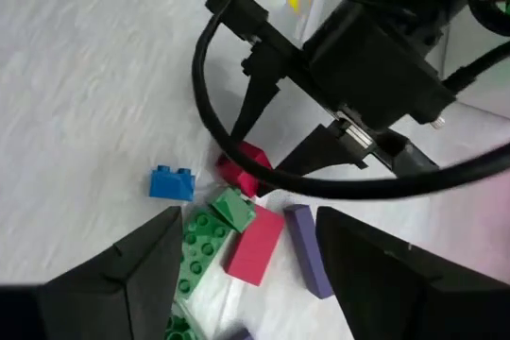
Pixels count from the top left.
[request] Which direction word would guide someone correctly about where the blue block seen at (173, 184) is relative to the purple bar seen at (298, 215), right or left?
[reply] left
[request] Seen from the camera, does reaching the blue block seen at (173, 184) from its right put the hand between the purple bar and the blue block seen at (173, 184)?
[reply] yes
